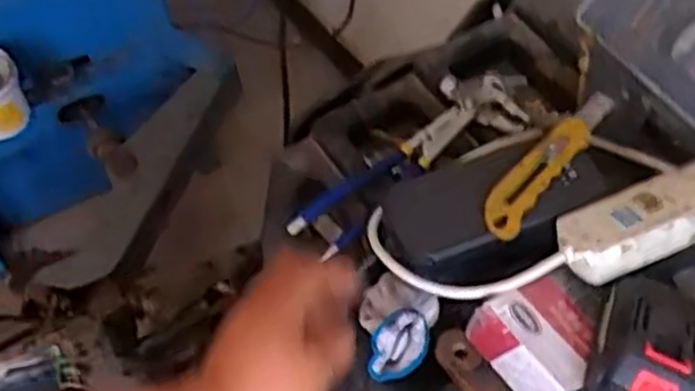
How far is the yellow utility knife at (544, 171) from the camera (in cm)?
67.2
